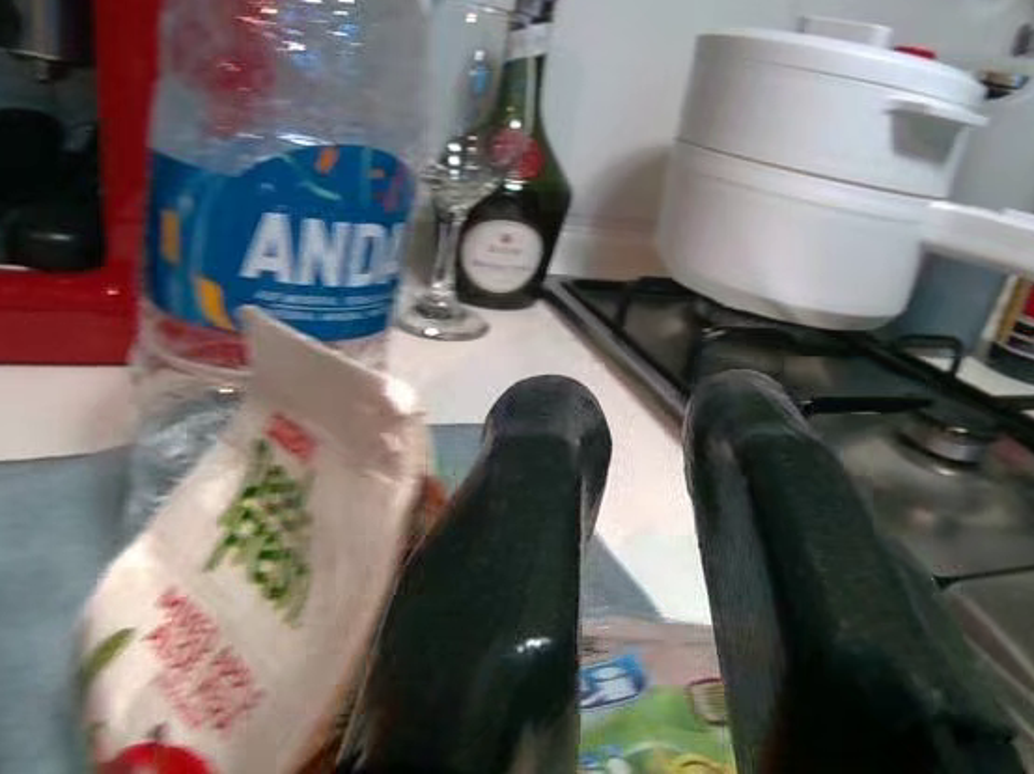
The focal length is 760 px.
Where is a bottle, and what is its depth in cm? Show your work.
Pixel: (286, 107)
Edge pixels: (149, 199), (406, 216)
Size in pixels = sqrt((406 - 149)^2 + (216 - 199)^2) = 258 px
Physical size ≈ 5.8 cm
Depth = focal length * physical size / size in pixels = 760 * 5.8 / 258 = 17.1 cm
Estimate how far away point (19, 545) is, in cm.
22.7
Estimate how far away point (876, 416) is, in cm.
44.0
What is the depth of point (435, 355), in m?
0.446
